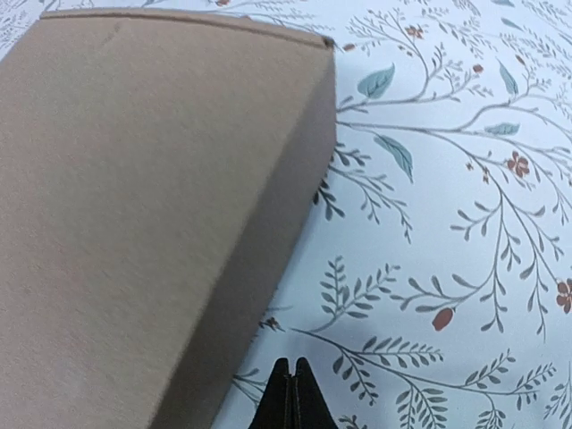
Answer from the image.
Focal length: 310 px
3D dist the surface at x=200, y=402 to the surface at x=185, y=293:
4.6 centimetres
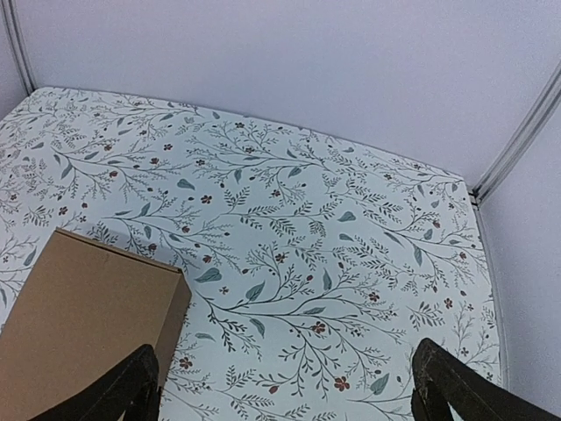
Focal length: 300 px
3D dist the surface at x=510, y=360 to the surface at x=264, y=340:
39.7 centimetres
